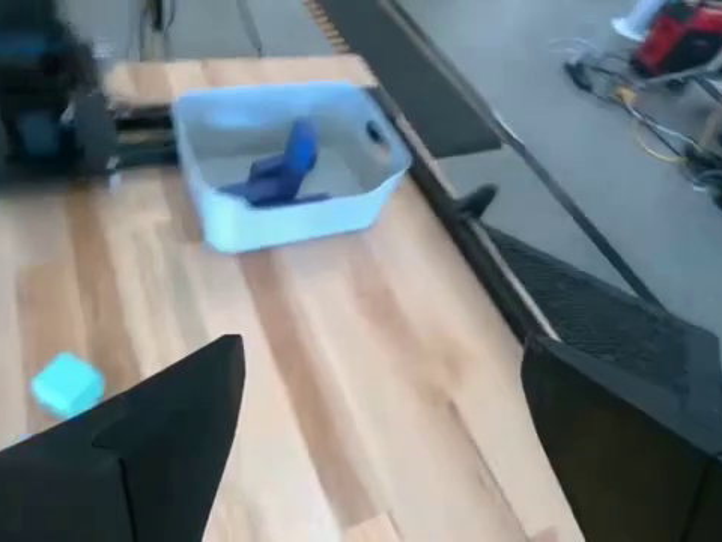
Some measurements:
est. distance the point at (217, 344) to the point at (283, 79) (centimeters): 59.9
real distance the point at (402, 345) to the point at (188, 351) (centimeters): 18.2
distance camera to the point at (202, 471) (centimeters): 8.2
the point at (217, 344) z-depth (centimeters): 9.9
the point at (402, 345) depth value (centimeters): 43.7
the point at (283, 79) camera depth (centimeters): 63.2
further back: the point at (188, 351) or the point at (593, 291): point at (593, 291)
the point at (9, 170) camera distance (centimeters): 40.3
